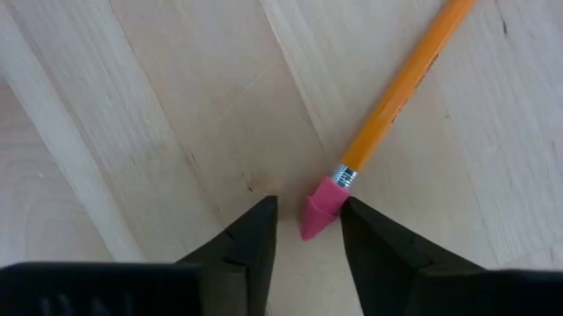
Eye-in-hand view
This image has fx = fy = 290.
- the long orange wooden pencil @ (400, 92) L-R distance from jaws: Right: 2.7 cm
